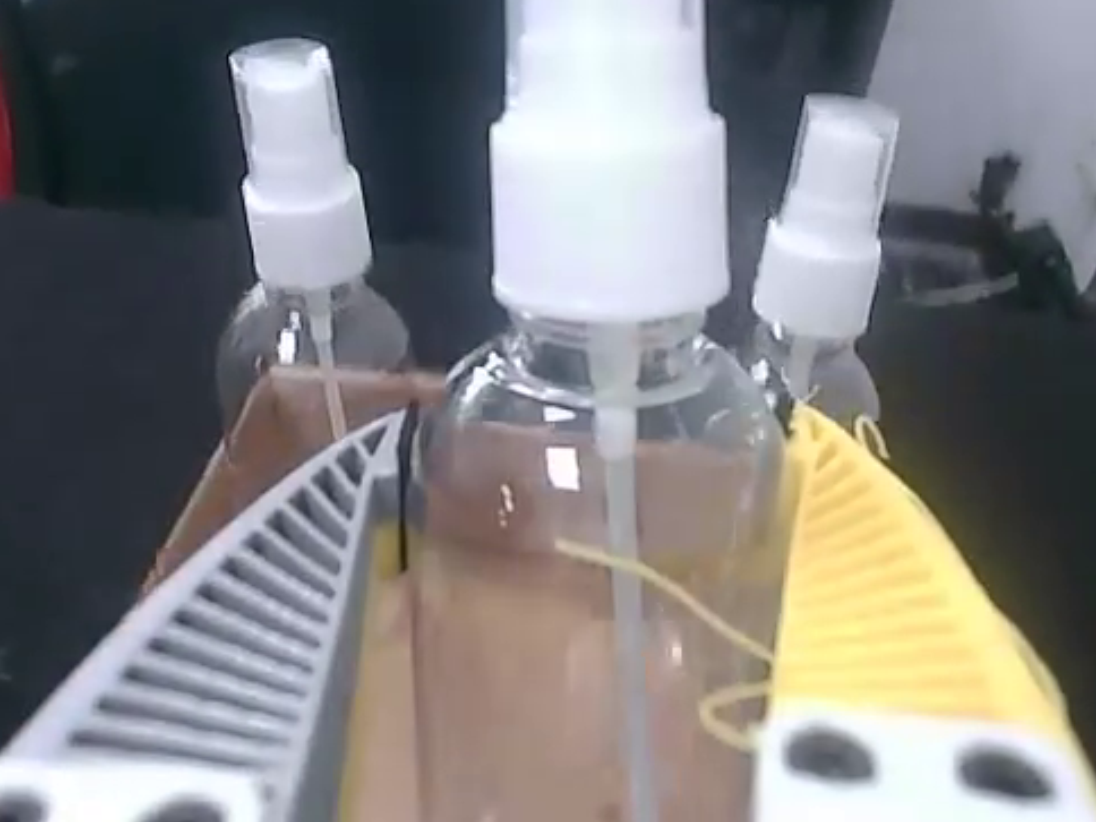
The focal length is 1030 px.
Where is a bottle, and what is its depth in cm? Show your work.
Pixel: (814, 288)
Opposite edges: (762, 256), (880, 263)
Apparent size = sqrt((880 - 762)^2 + (263 - 256)^2) = 118 px
Actual size ≈ 2.2 cm
Distance = focal length * actual size / apparent size = 1030 * 2.2 / 118 = 19.2 cm
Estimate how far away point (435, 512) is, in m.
0.11
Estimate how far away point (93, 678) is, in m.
0.08
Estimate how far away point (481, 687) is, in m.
0.12
